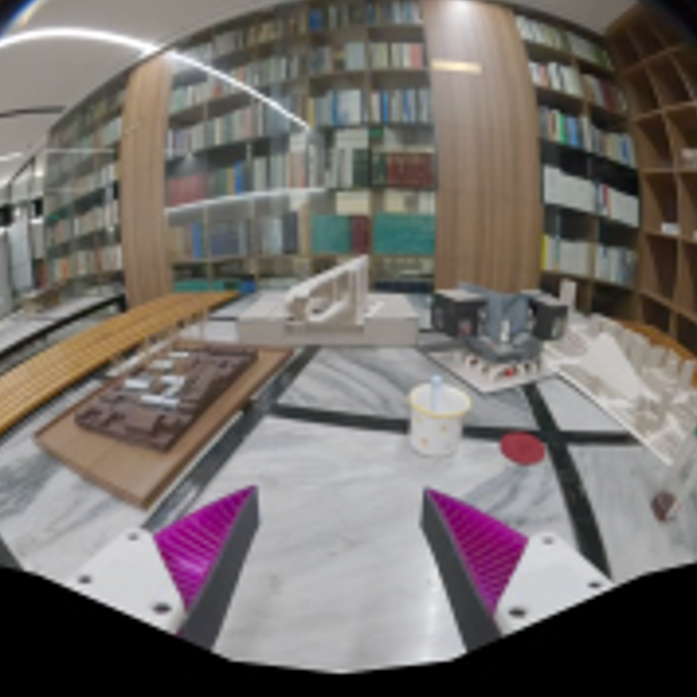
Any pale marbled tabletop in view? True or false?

true

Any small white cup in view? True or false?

true

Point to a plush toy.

plush toy not visible

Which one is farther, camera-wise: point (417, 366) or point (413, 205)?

point (413, 205)

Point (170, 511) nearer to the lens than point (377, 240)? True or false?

true

